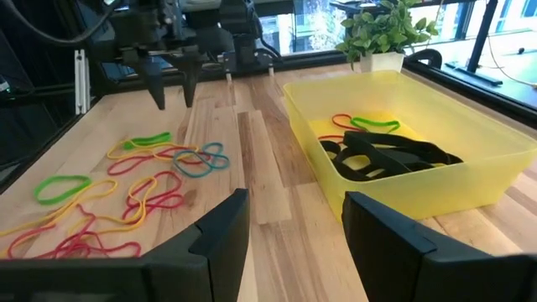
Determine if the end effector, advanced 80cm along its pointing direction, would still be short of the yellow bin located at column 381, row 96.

nope

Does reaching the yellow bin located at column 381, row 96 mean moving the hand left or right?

right

